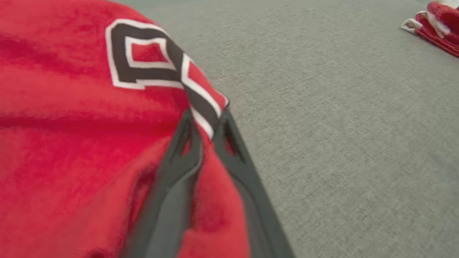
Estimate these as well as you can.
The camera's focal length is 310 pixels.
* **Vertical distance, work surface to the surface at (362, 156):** 0 cm
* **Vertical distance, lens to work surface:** 14 cm
